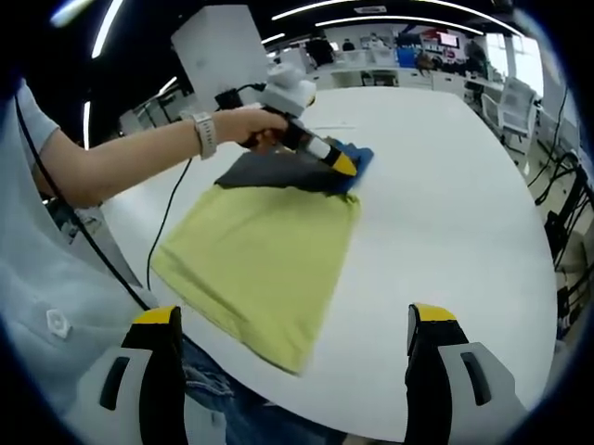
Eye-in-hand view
Query: Give me the range from the camera to the white oval tabletop at (445, 204). Report lengths in cm.
Result: The depth is 22.5 centimeters.
Query: Of the point at (325, 362) and the wristwatch at (206, 135), which sits deeper in the scene?
Result: The wristwatch at (206, 135) is farther.
Query: Give the range difference of the point at (404, 73) relative to the point at (150, 213). Report lengths in cm.
Result: My estimate is 89.2 centimeters.
Query: Need to know how much deeper the point at (199, 74) is than the point at (401, 228). Report lengths in cm.
Result: by 208.6 centimeters
Query: As seen in the photo, which lies farther from the camera: the point at (187, 241) or the point at (280, 108)?
Result: I think the point at (187, 241).
Query: How much distance lies between the wristwatch at (206, 135) and the white oval tabletop at (445, 204), point to point? Report lengths in cm.
Result: approx 34.3 centimeters
